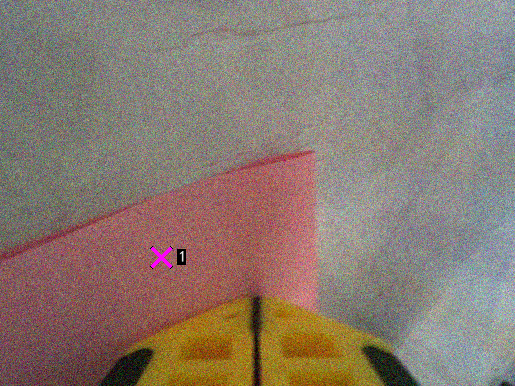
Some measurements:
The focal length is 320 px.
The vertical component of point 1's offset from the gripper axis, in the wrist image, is 2.9 cm up.
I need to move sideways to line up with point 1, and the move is 2.1 cm to the left.
